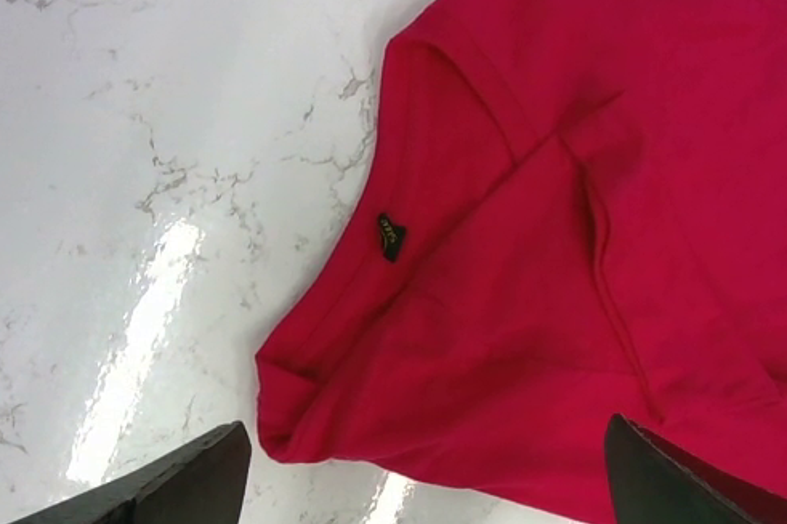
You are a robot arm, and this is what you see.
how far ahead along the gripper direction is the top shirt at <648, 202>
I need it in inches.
6.7 in
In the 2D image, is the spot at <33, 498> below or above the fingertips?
Below
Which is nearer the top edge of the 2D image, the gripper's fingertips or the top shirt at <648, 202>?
The top shirt at <648, 202>
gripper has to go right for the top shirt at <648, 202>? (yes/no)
Yes
